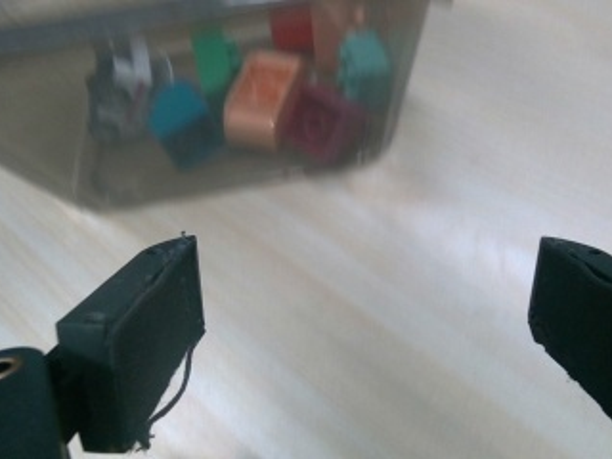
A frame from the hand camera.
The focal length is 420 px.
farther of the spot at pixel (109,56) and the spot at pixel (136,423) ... The spot at pixel (109,56)
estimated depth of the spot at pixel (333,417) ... 18.8 centimetres
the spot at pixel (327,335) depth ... 20.3 centimetres
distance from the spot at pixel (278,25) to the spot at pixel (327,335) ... 13.8 centimetres
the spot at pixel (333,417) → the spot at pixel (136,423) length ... 13.5 centimetres
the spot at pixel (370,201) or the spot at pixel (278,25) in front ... The spot at pixel (278,25)
